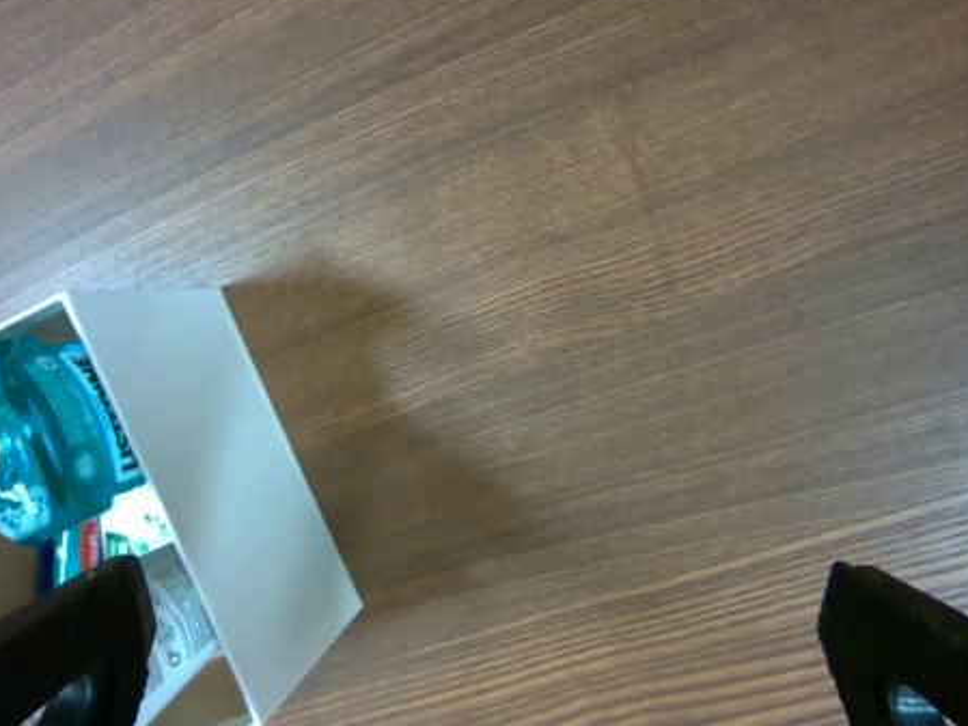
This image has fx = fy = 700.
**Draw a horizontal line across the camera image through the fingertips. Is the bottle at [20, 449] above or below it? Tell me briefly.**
The bottle at [20, 449] appears above the fingertips in the camera image.

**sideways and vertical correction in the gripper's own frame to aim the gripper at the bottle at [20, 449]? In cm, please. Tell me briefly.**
You'd move 16 centimetres to the left and 6 centimetres down.

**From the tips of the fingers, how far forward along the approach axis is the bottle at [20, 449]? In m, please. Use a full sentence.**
The axial distance from the jaws to the bottle at [20, 449] is 0.12 metres.

